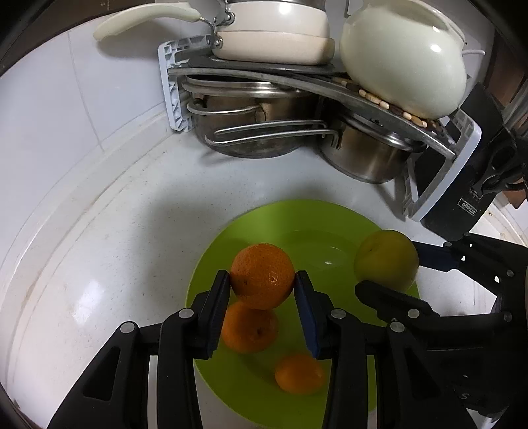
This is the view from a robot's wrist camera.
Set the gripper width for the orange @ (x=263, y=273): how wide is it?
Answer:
4 cm, roughly.
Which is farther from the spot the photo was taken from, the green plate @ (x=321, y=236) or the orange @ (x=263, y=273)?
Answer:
The green plate is further.
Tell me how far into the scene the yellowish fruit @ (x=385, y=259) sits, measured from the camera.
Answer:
Roughly 11 cm from the viewpoint.
